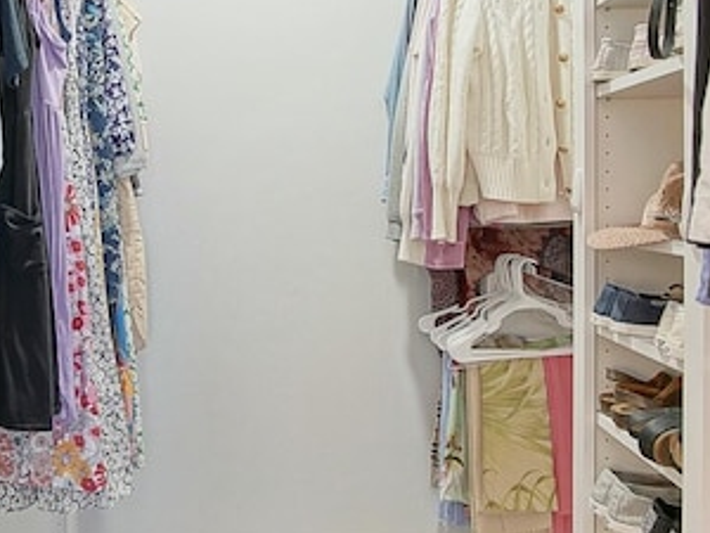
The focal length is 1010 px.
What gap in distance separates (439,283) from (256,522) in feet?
2.86

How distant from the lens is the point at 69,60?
6.74ft

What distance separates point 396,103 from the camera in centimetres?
265

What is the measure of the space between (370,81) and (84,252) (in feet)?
3.77

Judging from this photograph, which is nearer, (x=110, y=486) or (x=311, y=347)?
(x=110, y=486)

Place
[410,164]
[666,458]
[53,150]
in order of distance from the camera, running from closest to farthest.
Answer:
[666,458] → [53,150] → [410,164]

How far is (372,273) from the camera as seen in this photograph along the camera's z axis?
2.93 metres

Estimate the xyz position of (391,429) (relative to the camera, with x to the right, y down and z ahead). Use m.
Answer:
(0.10, 0.46, 2.96)

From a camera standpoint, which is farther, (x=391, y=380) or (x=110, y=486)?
(x=391, y=380)

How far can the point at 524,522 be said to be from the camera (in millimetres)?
2519

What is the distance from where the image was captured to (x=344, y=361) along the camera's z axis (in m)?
2.94

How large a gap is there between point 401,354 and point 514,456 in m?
0.57

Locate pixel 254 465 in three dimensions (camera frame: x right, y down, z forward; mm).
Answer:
(-293, 569, 2948)

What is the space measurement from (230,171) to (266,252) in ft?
0.83

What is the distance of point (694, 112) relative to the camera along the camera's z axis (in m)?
1.16

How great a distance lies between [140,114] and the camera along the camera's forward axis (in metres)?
2.38

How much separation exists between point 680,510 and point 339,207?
150cm

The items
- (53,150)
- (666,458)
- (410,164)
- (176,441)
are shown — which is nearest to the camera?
(666,458)

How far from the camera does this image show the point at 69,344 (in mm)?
1990

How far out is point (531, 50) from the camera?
229cm

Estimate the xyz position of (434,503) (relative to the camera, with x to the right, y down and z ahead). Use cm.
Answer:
(22, 67, 299)

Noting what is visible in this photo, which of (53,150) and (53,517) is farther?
(53,517)

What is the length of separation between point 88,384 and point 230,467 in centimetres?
97
